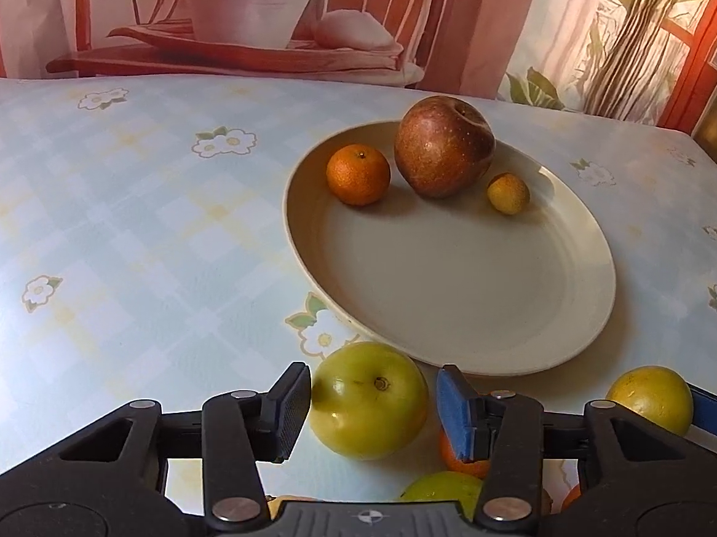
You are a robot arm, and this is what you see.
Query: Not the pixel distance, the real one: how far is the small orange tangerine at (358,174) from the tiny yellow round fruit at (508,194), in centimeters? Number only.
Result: 9.9
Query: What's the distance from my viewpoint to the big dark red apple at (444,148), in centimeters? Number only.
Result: 25.8
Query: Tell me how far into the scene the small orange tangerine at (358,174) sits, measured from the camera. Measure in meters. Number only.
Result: 0.258
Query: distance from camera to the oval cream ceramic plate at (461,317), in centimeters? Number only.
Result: 23.6
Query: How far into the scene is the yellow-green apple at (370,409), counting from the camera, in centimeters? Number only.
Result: 15.6
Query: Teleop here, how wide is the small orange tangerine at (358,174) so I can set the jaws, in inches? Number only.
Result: 1.5
